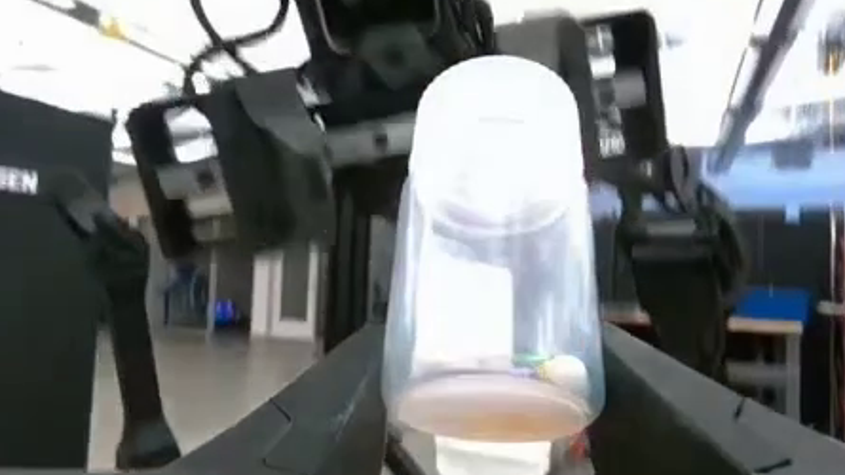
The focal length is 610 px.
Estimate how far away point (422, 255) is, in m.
0.092
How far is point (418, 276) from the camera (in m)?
0.090
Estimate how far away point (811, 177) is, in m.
4.098
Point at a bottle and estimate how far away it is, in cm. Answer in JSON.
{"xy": [490, 333], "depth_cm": 8.1}
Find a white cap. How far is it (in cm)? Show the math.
Location: (496, 158)
Edge pixels: (414, 143), (580, 143)
Size in the image = 580 - 414 = 166 px
True size ≈ 2.8 cm
Depth = focal length * true size / size in the image = 610 * 2.8 / 166 = 10.3 cm
